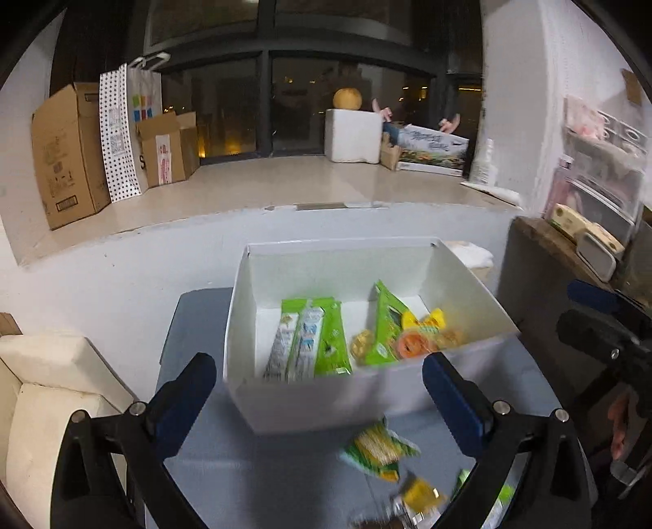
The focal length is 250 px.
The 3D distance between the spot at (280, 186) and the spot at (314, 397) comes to 445 millimetres.
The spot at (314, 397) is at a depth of 186 millimetres.
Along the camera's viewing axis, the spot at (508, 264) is 662 millimetres out.
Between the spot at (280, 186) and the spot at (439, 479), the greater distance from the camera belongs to the spot at (280, 186).
